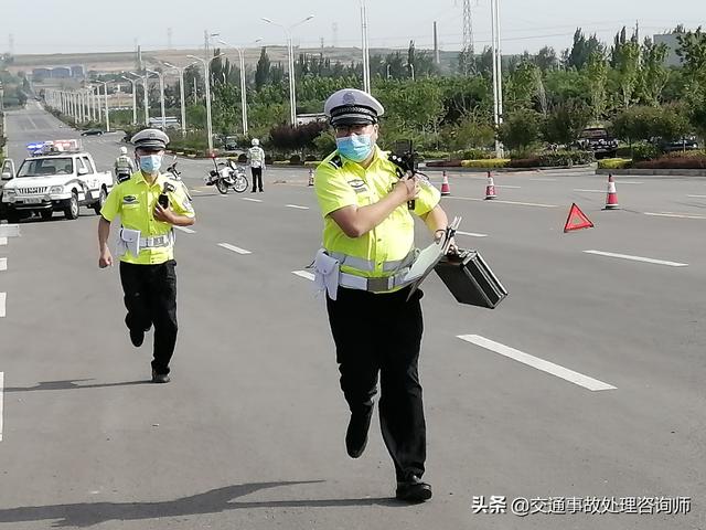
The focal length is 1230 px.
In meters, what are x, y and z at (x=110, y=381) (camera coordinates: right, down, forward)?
(-1.74, 0.83, 8.78)

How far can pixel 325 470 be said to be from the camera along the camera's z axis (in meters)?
6.09

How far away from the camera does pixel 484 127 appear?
59.7m

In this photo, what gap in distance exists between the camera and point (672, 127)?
149 feet

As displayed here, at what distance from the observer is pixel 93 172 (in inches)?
1212

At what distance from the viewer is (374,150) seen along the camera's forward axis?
5.48m

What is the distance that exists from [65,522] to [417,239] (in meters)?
14.8

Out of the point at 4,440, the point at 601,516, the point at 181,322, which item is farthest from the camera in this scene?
the point at 181,322

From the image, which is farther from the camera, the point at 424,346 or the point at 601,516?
the point at 424,346

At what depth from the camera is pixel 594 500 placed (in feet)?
17.6

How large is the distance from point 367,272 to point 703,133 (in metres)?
39.8

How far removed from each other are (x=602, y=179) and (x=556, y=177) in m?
3.86

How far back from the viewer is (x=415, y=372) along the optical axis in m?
5.54

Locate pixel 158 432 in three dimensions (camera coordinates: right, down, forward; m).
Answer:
(-1.13, 0.97, 7.12)

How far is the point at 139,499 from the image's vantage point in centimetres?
576

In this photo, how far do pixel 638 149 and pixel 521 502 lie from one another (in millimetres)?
41121

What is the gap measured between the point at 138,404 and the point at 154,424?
0.65m

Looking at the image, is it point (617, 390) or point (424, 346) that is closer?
point (617, 390)

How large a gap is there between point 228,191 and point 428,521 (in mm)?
36691

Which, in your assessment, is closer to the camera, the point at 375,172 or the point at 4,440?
the point at 375,172

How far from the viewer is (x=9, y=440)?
7.13 meters

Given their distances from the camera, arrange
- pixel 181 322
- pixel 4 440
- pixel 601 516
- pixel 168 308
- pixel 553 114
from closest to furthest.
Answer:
pixel 601 516 → pixel 4 440 → pixel 168 308 → pixel 181 322 → pixel 553 114

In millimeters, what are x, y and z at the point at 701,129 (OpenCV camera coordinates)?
(12243, -4754, 43094)
